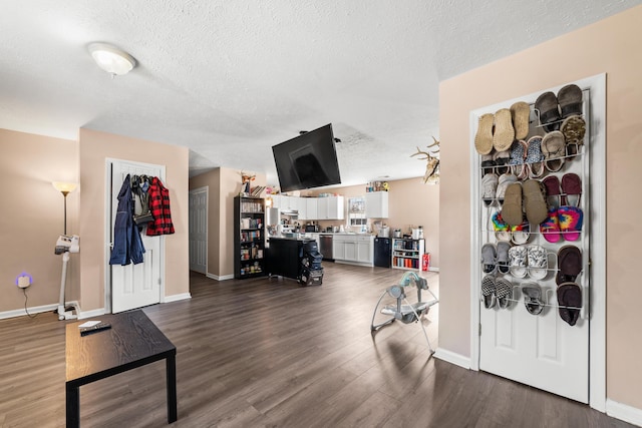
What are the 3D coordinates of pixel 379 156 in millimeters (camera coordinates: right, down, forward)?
(1096, -1068, 5102)

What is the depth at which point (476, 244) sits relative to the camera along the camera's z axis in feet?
7.38

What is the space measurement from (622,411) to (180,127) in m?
4.78

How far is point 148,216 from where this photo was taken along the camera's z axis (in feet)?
12.7

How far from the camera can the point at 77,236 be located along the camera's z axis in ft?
11.9

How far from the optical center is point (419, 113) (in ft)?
10.3

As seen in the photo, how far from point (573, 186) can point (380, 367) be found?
1.97m

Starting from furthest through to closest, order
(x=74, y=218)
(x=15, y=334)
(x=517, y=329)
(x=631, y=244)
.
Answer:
(x=74, y=218)
(x=15, y=334)
(x=517, y=329)
(x=631, y=244)

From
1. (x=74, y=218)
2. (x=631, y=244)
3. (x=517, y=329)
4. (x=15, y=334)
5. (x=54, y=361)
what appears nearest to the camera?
(x=631, y=244)

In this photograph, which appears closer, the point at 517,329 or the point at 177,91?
the point at 517,329

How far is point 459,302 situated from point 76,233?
4784 mm

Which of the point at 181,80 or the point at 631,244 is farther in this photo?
the point at 181,80

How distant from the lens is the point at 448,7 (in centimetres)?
160

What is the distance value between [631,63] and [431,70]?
3.89 ft

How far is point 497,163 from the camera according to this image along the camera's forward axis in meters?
2.14

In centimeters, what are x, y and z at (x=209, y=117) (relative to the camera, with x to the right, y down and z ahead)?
(-134, -115, 327)

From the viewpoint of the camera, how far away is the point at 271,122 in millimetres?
3420

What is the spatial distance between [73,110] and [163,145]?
129 centimetres

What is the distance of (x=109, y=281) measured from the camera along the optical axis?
3.76 metres

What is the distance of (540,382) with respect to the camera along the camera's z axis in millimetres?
1970

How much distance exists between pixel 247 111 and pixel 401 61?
1.75 meters

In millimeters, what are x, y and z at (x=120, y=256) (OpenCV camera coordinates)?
(-2671, 562, 3646)

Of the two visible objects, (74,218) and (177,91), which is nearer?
(177,91)
